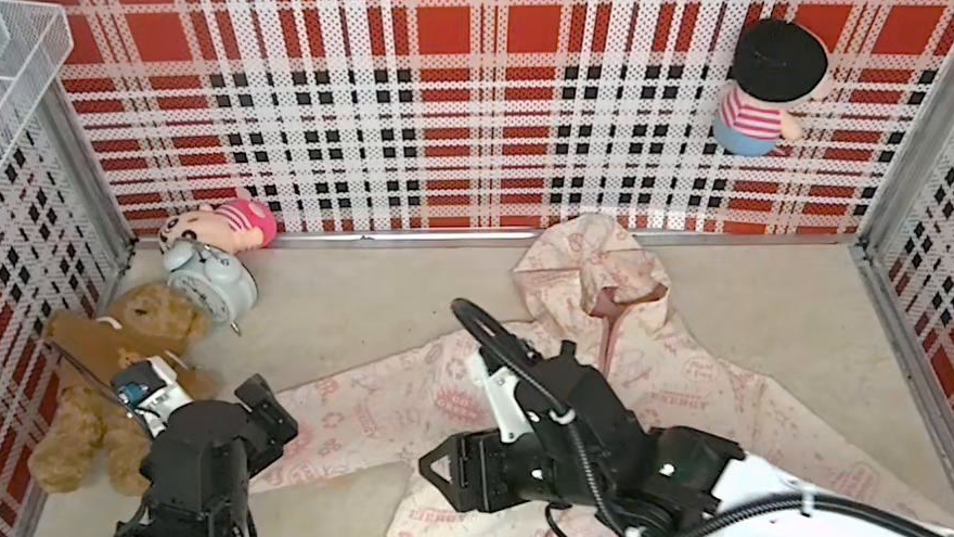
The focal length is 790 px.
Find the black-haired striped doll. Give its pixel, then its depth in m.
(776, 63), 0.942 m
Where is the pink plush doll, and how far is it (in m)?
(235, 226), 1.177 m
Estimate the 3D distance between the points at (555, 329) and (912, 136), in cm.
58.3
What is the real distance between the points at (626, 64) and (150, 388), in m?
0.733
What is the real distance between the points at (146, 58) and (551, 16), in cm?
52.6
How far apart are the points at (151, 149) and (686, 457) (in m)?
0.913
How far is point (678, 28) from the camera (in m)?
1.015
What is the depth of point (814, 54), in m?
0.944
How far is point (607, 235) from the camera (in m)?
1.203
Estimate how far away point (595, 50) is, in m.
1.041
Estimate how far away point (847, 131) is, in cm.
113.8
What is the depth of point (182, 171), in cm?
118.9
